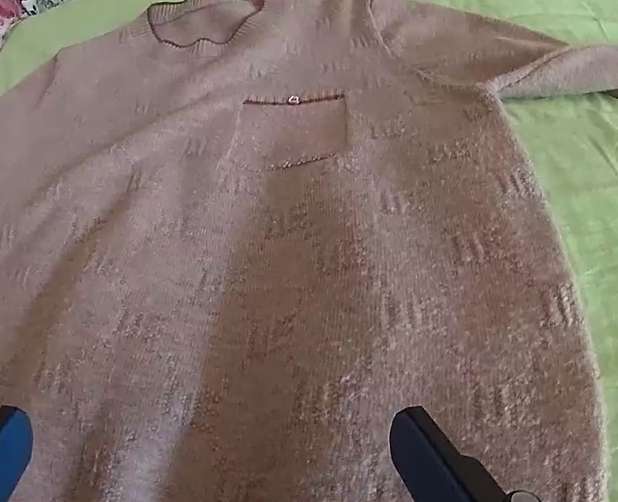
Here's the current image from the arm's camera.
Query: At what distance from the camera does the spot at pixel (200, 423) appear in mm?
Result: 165
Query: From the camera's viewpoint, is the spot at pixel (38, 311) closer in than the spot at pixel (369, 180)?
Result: yes
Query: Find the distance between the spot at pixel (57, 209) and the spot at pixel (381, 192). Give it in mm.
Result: 210
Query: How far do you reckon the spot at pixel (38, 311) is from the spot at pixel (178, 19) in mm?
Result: 362
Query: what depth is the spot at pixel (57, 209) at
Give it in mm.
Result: 258
